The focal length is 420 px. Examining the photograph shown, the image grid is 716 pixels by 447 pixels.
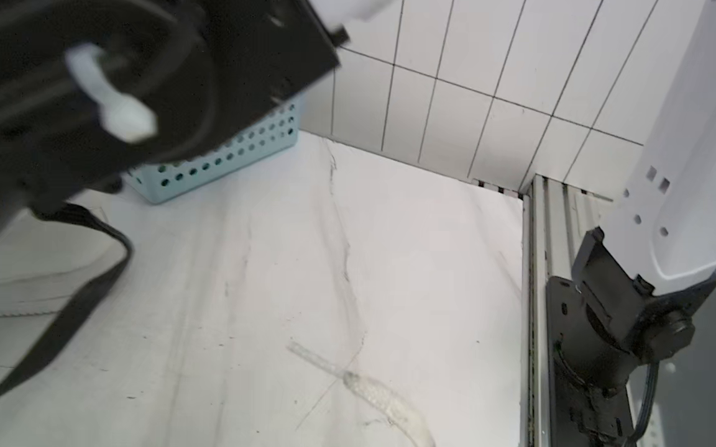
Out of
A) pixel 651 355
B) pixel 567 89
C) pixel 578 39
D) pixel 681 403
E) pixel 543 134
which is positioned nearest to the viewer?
pixel 651 355

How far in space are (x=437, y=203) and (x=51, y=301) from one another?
372 mm

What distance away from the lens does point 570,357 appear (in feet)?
1.09

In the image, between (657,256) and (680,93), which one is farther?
(657,256)

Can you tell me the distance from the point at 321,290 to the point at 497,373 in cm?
17.2

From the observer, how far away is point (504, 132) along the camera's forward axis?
0.55m

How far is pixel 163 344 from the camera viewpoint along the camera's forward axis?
1.094 ft

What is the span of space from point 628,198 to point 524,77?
29.5 centimetres

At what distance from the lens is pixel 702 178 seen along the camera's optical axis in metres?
0.20

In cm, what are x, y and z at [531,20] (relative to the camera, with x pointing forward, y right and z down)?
(46.5, 19.9, -21.5)

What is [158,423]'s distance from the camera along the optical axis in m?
0.29

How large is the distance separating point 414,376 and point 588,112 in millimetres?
382

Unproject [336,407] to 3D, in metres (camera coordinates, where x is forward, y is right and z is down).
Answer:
(0.312, -0.014, 0.131)

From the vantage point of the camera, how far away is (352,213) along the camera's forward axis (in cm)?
46.6

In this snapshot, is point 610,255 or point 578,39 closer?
point 610,255

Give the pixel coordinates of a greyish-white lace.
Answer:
[375, 392]

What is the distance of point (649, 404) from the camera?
272mm

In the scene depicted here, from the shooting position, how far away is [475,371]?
34.5cm
